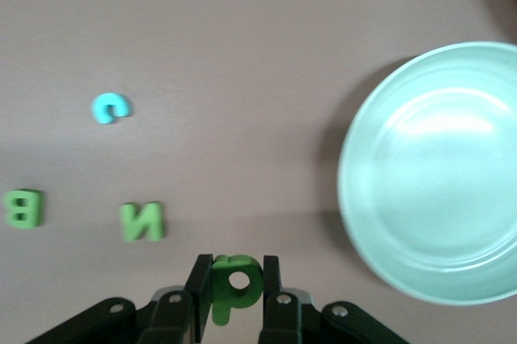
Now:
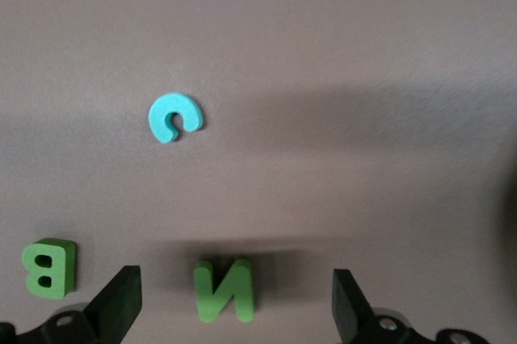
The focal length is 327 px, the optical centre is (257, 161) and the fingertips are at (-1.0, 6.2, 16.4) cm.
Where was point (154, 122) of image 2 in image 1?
[96, 111]
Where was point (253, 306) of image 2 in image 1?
[161, 231]
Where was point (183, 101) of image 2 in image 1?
[116, 97]
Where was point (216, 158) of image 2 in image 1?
[137, 134]
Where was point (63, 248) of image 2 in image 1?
[34, 193]
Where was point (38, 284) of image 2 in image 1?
[15, 218]
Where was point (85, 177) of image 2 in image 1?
[49, 147]
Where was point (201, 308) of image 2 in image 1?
[126, 232]
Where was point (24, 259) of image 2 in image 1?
[4, 201]
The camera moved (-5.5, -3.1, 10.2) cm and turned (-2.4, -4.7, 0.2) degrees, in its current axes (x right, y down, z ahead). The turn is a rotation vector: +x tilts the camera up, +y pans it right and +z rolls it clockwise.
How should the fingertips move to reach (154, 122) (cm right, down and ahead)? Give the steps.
Match in image 1: (96, 111)
Lens distortion: small, but the shift is too small to rely on once the turn is undone
Depth by eye ≈ 15.9 cm
Right of the camera = (x - centre x) × depth / focal length = (154 - 257) × 15.9 / 327 = -5.0 cm
Down from the camera = (y - centre y) × depth / focal length = (122 - 161) × 15.9 / 327 = -1.9 cm
Offset = (right, down, depth) - fingertips = (-5.0, -1.9, 15.9) - (-1.0, 6.2, 16.4) = (-4.0, -8.1, -0.5) cm
Between the fingers? no
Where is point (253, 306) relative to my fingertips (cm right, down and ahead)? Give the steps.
Match in image 1: (161, 231)
Lens distortion: small
With the camera's turn undone = (161, 231) rotated by (2.4, 4.7, -0.2) degrees = (190, 216)
Parallax in y = 216 - 306 = -90 px
Pixels from centre = 216 - 161 = 55 px
Depth = (focal length × move down - pixels from centre × move ahead) / parallax = (327 × (-3.1) - 55 × 10.2) / (-90) = (-1013.7 - 561) / (-90) = -1574.7 / (-90) = 17.5 cm
Right of the camera = (x - centre x) × depth / focal length = (253 - 257) × 17.5 / 327 = -0.2 cm
Down from the camera = (y - centre y) × depth / focal length = (306 - 161) × 17.5 / 327 = 7.8 cm
Offset = (right, down, depth) - fingertips = (-0.2, 7.8, 17.5) - (-1.0, 6.2, 16.4) = (0.8, 1.6, 1.1) cm
Between the fingers? maybe
